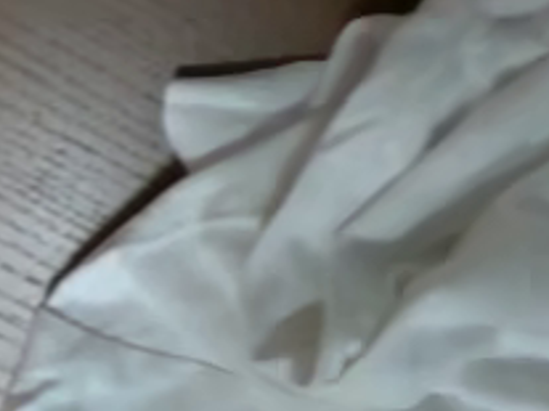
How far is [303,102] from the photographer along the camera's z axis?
0.208 m

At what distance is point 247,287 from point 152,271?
24mm

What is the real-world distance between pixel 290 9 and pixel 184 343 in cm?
8.7

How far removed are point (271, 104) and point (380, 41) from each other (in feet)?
0.105

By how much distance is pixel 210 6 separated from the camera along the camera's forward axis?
0.201m

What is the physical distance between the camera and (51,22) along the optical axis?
202mm

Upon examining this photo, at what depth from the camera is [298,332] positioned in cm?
21.0

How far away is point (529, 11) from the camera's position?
0.184 meters

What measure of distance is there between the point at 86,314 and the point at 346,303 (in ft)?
0.216

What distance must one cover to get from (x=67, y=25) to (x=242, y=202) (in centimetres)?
5.8

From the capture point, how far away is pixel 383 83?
0.630 feet

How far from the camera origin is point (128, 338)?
0.222m

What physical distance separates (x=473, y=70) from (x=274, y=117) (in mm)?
50

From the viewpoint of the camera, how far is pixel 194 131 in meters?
0.212

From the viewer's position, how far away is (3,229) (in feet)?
0.721

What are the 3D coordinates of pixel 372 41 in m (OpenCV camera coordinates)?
(0.023, -0.038, 0.195)

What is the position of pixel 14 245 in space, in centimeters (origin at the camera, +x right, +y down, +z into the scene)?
(-6.3, 0.9, 22.1)

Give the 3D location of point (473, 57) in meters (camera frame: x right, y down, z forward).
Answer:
(0.045, -0.033, 0.188)
